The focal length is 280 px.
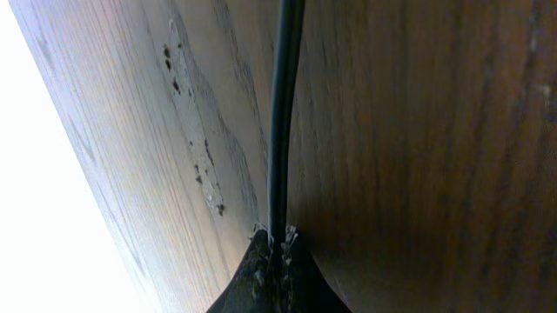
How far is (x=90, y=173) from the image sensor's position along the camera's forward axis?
0.320m

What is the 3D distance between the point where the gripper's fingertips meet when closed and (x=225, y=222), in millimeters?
37

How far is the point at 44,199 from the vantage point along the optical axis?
0.326m

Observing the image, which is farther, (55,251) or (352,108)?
(55,251)

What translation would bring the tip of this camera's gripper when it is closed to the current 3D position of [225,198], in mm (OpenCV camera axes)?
(-20, -17, 21)

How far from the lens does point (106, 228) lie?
0.382 metres

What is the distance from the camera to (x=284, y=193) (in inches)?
3.40

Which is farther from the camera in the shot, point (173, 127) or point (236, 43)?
point (173, 127)

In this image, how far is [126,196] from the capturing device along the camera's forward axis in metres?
0.236

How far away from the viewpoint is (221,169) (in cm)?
10.9

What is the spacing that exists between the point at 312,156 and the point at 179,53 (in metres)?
0.062

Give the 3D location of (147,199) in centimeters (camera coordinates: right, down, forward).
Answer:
(-9.0, 3.1, 19.8)

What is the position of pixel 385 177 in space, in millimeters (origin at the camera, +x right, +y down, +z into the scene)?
(25, 5, 63)

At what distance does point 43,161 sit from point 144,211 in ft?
0.647

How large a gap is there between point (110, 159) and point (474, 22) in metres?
0.252

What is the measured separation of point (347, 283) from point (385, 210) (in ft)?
0.106

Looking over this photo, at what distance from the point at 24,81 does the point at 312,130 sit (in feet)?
1.180

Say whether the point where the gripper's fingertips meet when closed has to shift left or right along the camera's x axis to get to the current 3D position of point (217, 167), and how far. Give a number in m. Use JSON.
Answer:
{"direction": "left", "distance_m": 0.023}

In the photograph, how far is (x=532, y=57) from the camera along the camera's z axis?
4.0 centimetres

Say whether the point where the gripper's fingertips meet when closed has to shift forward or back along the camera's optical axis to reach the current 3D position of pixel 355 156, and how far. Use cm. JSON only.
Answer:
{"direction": "back", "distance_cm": 2.9}

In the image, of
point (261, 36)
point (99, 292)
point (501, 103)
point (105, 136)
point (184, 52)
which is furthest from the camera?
point (99, 292)

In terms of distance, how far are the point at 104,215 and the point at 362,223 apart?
1.229 ft

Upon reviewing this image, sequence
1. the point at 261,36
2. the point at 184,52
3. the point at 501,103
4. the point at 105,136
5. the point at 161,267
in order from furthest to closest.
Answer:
the point at 161,267, the point at 105,136, the point at 184,52, the point at 261,36, the point at 501,103

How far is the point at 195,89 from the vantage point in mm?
101

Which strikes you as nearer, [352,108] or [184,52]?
[352,108]

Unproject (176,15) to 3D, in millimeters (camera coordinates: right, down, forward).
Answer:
(-33, -46, 93)

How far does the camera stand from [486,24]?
0.138ft
